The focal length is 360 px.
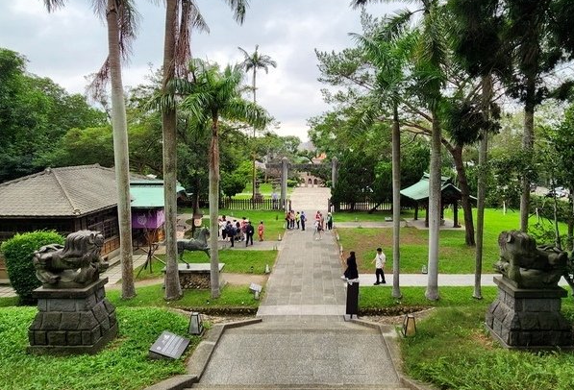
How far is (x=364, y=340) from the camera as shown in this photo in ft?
23.8

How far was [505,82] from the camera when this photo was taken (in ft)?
15.8

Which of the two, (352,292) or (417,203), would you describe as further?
(417,203)

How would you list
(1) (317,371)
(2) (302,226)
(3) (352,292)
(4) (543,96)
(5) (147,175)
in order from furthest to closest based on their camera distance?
1. (5) (147,175)
2. (2) (302,226)
3. (3) (352,292)
4. (1) (317,371)
5. (4) (543,96)

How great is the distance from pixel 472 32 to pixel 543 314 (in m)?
4.52

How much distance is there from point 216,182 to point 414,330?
6.14 metres

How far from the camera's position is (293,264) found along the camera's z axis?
1403 cm

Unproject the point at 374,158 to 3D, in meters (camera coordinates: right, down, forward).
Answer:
(6.45, -2.63, 25.14)

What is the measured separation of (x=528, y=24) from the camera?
14.0ft

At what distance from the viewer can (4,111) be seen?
67.1 ft

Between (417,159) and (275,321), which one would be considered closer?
(275,321)

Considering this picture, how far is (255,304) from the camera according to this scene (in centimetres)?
960

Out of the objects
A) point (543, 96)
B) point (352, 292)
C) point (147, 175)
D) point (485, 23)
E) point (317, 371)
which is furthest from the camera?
point (147, 175)

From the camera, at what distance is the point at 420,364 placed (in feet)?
17.7

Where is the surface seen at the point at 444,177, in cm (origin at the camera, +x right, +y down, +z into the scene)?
(1083, -122, 2326)

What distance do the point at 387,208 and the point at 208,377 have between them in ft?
77.0

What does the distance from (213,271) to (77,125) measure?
95.8 feet

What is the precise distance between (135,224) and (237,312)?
994 cm

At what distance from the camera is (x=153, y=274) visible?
13536mm

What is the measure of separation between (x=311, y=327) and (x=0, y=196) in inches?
535

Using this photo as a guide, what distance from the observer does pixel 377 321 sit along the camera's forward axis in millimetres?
8479

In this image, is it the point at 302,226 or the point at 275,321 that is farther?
the point at 302,226

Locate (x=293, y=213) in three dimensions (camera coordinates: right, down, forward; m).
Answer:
(0.58, 1.20, 23.39)
